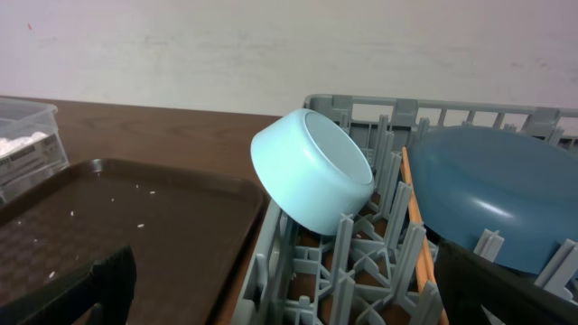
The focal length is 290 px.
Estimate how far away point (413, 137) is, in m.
0.45
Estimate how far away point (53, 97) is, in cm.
71.6
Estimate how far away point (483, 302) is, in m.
0.07
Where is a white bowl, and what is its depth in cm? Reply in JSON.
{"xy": [310, 162], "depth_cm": 21.9}
